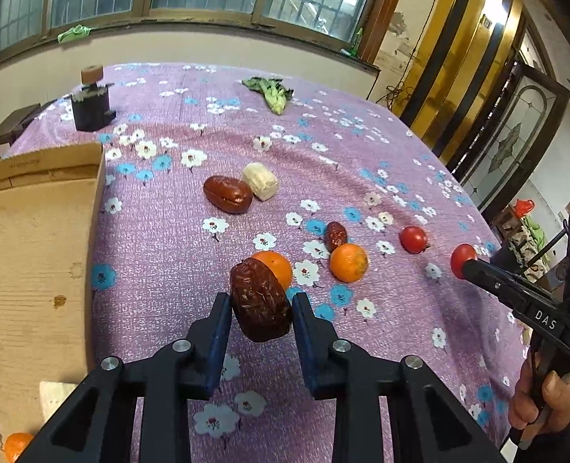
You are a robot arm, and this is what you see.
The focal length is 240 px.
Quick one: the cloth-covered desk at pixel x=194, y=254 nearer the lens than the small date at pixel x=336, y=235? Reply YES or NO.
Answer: YES
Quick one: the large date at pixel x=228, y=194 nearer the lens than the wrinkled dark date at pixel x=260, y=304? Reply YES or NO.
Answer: NO
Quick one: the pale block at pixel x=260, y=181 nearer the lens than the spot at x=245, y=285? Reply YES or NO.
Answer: NO
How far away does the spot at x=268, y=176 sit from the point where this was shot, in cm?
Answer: 22.5
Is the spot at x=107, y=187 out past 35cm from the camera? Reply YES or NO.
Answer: NO
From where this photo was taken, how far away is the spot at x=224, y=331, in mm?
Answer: 89
